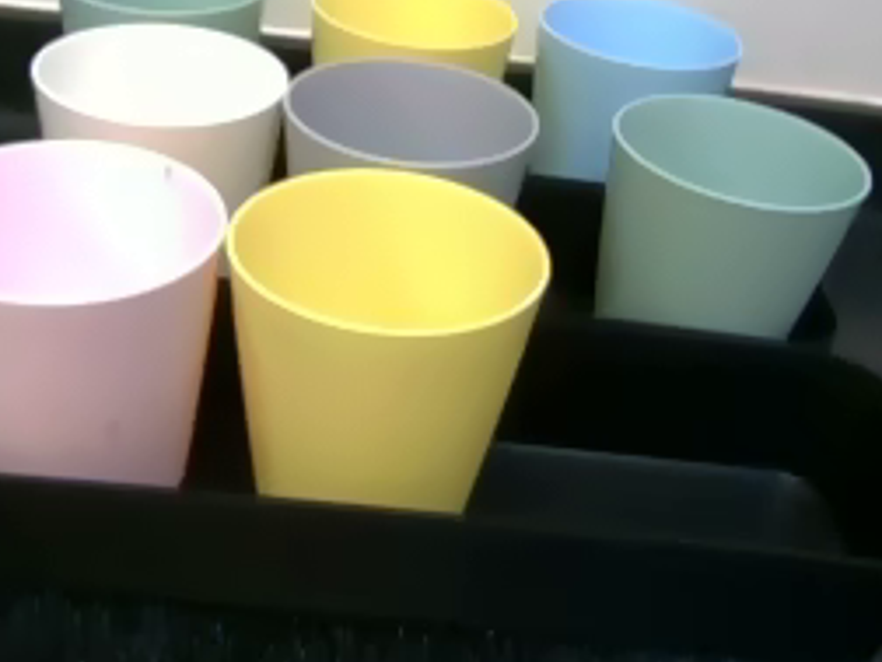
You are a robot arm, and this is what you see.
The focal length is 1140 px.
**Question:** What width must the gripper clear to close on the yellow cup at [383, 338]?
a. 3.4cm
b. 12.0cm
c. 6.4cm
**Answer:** c. 6.4cm

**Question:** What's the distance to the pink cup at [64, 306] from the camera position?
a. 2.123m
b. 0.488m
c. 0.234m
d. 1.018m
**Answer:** c. 0.234m

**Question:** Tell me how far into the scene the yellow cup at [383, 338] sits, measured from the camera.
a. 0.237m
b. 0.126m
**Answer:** a. 0.237m

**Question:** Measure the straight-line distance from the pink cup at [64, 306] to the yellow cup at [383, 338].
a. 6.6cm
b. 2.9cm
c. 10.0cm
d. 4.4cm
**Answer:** a. 6.6cm

